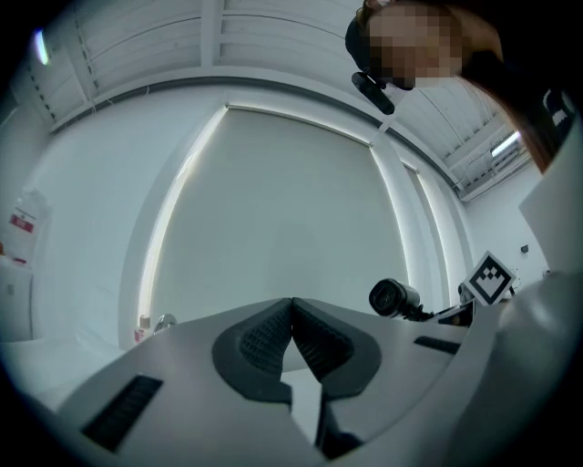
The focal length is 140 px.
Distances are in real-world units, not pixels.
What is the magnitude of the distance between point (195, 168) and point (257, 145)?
48.6 cm

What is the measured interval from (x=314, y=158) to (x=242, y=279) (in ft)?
3.409

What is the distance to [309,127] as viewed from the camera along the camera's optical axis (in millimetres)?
1244

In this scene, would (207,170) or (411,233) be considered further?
(411,233)

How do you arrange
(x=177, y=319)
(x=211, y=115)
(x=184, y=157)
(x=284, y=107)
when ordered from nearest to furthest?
(x=177, y=319), (x=184, y=157), (x=211, y=115), (x=284, y=107)

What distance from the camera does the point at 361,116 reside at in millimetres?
1369

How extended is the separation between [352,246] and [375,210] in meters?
0.458

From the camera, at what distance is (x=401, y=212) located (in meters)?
1.079

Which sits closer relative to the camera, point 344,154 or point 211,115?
point 211,115

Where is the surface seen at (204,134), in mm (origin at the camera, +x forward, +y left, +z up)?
(821, 678, 754)

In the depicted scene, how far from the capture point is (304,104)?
110.1 centimetres

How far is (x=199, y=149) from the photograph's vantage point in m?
0.799

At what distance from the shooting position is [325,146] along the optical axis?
3.849 ft

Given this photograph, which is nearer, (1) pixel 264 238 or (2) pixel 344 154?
(1) pixel 264 238

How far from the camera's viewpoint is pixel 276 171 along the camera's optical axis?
0.889m

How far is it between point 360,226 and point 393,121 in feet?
5.411

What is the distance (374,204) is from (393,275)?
588mm

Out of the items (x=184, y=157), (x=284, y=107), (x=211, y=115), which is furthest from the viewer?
(x=284, y=107)

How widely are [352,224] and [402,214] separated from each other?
632 millimetres

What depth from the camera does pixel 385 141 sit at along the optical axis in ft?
4.266

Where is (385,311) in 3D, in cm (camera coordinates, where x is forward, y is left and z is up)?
(20.1, -16.8, -14.3)

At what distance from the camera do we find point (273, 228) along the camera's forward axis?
28.98 inches

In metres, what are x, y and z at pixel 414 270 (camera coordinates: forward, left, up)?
(0.886, -0.990, -0.312)
